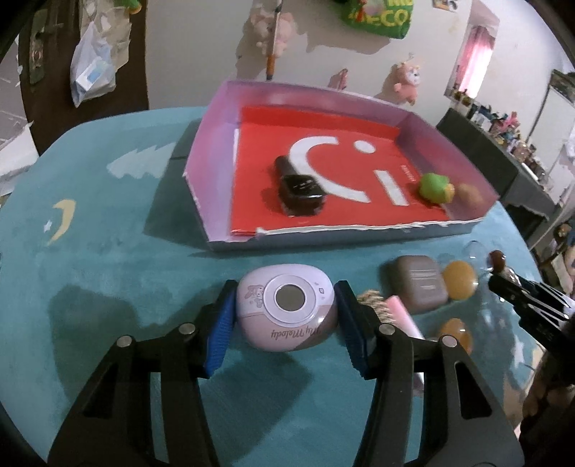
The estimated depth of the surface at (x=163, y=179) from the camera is 19.8 centimeters.
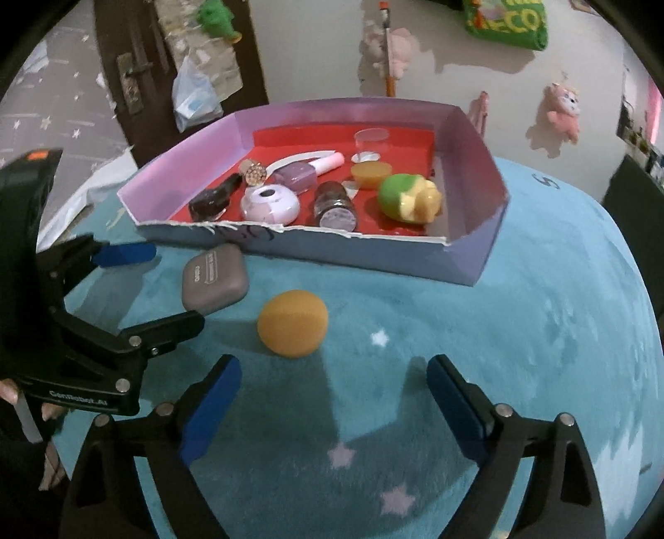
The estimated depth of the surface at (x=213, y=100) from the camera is 68.1 centimeters.
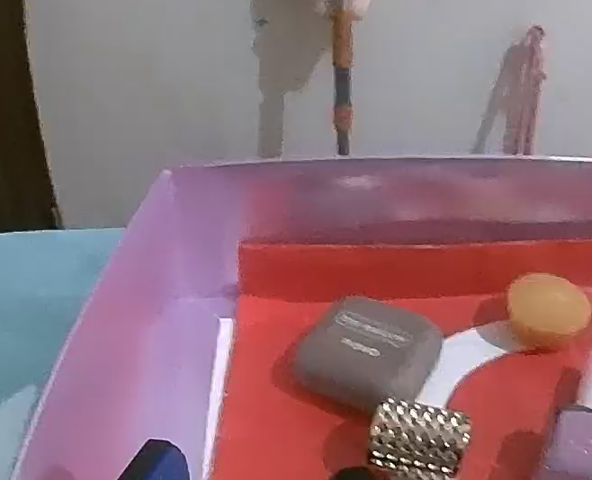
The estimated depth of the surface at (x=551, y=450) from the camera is 15.1 centimeters.
